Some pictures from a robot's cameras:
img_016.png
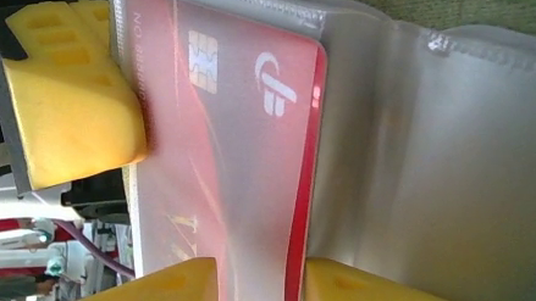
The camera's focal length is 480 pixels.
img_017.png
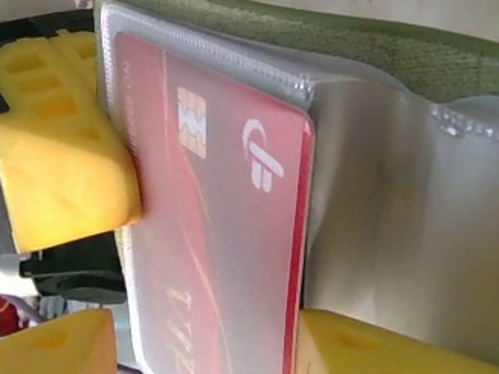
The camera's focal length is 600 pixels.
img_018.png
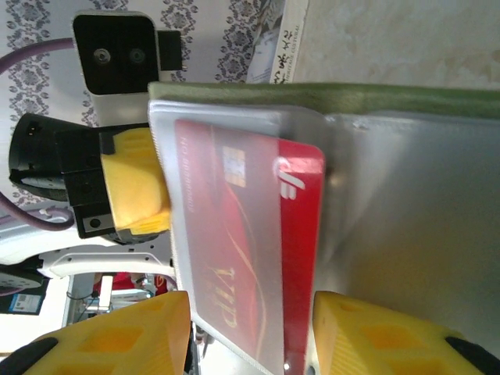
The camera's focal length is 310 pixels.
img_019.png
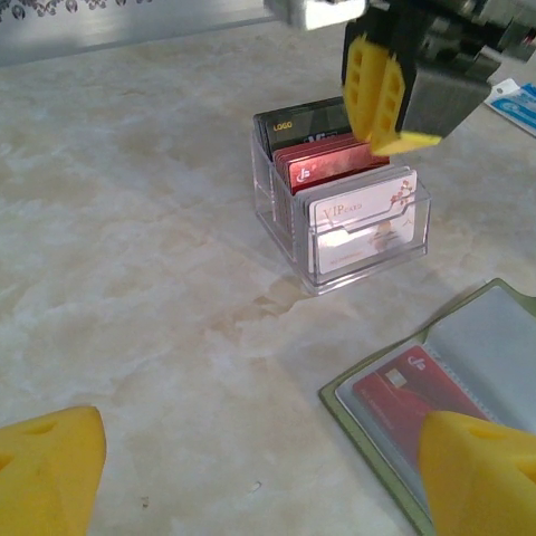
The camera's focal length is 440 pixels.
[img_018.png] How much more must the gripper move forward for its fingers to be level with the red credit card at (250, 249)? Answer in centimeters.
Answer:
1.0
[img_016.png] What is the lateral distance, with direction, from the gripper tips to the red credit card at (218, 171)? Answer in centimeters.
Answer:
left: 0.8
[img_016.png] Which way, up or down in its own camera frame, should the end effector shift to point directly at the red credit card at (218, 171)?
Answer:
up
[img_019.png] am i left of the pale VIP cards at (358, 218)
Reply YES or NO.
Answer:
YES.
